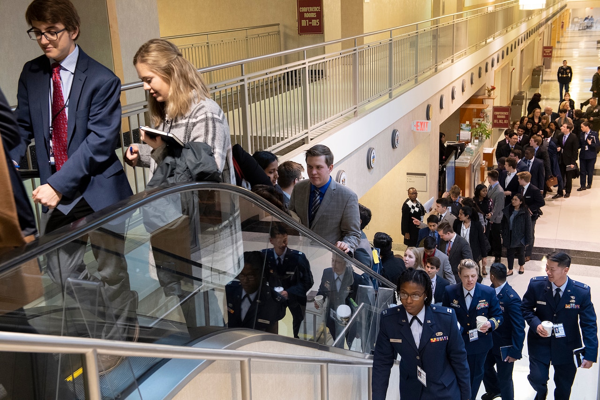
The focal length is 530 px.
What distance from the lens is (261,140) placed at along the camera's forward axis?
6453 mm

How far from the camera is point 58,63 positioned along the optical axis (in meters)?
2.48

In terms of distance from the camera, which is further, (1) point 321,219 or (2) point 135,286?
(1) point 321,219

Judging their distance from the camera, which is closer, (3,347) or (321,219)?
(3,347)

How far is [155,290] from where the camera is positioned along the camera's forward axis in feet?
6.60

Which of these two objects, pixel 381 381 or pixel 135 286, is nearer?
pixel 135 286

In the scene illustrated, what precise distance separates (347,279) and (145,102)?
7.08ft

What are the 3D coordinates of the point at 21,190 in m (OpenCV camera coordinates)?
(-0.92, -0.03, 1.75)

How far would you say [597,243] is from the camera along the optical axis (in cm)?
1141

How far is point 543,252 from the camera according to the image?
1105 centimetres

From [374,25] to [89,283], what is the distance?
1363 cm

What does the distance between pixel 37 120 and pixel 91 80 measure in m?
0.33

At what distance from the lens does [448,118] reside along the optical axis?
22188mm

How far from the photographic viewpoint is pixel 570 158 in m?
14.0

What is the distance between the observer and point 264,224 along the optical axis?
9.35 feet

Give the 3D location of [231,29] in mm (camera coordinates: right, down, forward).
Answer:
(-1583, -3922, 12227)

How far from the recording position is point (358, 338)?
14.4ft

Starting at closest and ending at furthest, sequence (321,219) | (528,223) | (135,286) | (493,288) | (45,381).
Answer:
1. (45,381)
2. (135,286)
3. (321,219)
4. (493,288)
5. (528,223)

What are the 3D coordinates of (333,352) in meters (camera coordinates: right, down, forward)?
(0.23, 1.06, 3.70)

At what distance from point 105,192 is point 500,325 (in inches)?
182

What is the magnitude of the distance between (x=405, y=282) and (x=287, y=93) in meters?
4.01

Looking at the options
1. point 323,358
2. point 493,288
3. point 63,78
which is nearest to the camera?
point 63,78

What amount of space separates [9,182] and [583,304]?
5602 millimetres
